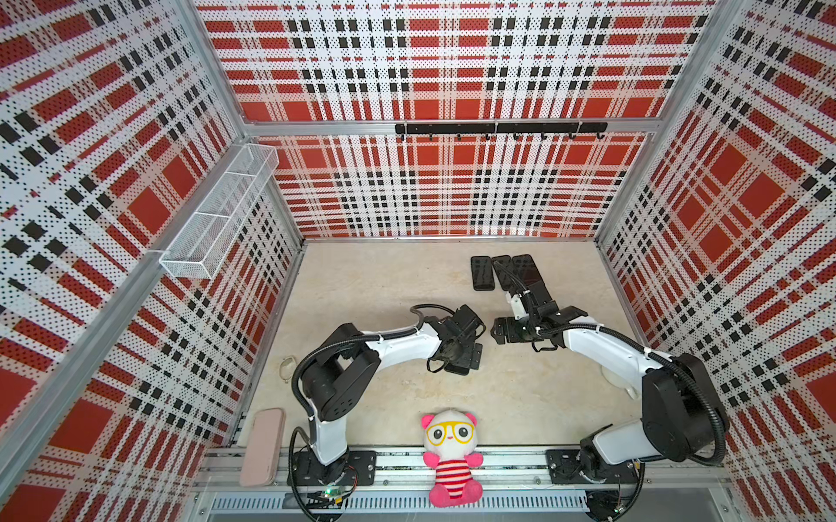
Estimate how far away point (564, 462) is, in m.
0.749
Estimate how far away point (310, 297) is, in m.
1.074
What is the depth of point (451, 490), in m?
0.667
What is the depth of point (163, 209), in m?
0.670
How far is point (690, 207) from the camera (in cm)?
85.0
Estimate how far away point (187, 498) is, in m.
0.717
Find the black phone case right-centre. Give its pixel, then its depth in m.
(506, 269), 1.121 m
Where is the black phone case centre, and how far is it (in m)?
(482, 266), 1.131 m
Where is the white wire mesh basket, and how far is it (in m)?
(197, 251), 0.693 m
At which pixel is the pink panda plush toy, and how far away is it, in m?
(451, 435), 0.722 m
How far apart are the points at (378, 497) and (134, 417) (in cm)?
50.7
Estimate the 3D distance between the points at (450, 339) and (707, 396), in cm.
41.4
